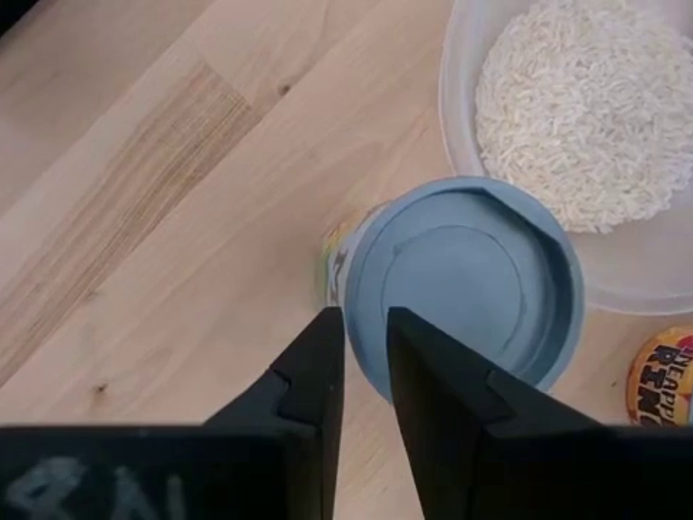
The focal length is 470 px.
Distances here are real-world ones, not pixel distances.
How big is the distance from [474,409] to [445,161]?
15.6 centimetres

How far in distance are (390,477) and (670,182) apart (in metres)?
0.179

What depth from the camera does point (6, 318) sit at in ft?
0.562

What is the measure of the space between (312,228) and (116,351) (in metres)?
0.093

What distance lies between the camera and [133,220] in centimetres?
18.0

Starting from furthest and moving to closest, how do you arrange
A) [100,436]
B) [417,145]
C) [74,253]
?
[417,145] → [74,253] → [100,436]

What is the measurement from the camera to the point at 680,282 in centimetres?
18.8

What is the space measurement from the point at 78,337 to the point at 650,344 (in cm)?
25.0

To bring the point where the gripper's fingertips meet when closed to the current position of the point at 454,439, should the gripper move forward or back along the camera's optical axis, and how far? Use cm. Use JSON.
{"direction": "back", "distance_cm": 3.9}

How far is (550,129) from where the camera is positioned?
202 millimetres

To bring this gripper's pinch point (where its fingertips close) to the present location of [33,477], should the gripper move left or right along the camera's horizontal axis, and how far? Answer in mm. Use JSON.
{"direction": "left", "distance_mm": 26}

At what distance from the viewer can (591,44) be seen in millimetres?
203

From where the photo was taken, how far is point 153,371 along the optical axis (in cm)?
18.2

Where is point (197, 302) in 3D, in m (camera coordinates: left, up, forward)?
(0.061, -0.017, 0.186)

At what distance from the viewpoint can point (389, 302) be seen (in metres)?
0.115

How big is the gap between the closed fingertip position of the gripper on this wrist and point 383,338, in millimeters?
7

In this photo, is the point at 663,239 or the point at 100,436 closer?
the point at 100,436

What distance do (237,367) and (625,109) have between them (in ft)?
0.652

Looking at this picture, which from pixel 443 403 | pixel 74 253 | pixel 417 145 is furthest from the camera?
pixel 417 145

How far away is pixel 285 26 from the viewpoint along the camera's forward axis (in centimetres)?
19.1

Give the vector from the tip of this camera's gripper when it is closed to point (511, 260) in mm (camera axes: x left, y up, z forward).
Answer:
(-38, 18, 11)

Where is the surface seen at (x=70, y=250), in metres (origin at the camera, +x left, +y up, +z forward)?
(0.108, 0.004, 0.176)

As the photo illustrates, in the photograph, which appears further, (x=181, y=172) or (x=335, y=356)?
(x=181, y=172)

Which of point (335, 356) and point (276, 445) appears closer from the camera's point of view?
point (276, 445)

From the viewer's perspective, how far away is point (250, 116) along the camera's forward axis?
189mm

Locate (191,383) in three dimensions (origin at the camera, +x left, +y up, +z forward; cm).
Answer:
(6.3, -5.0, 18.5)

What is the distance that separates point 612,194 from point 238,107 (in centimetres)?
16.4
